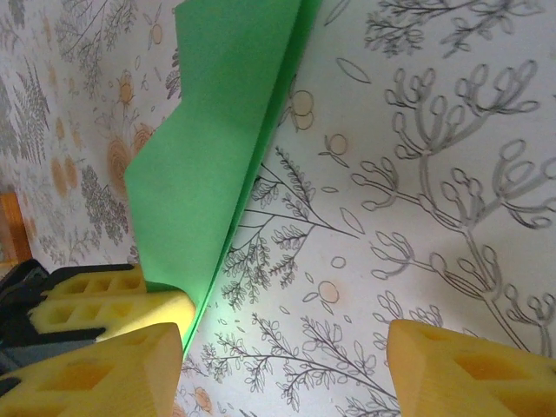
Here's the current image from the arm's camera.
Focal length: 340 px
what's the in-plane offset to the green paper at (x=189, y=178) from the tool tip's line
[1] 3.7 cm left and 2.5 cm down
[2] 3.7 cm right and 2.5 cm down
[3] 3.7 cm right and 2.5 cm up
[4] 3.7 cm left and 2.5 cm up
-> 4
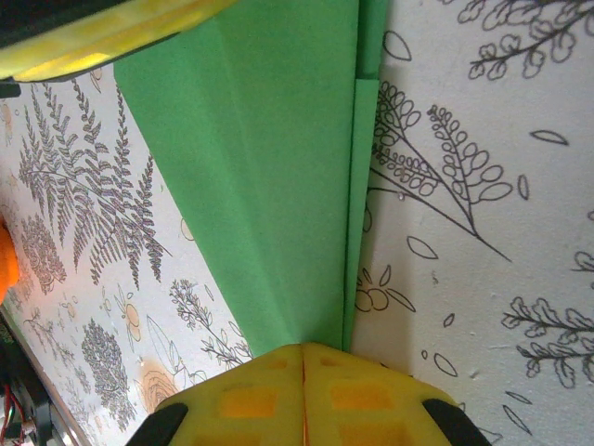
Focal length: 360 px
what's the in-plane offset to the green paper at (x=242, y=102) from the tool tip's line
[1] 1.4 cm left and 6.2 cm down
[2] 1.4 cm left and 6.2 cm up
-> 2
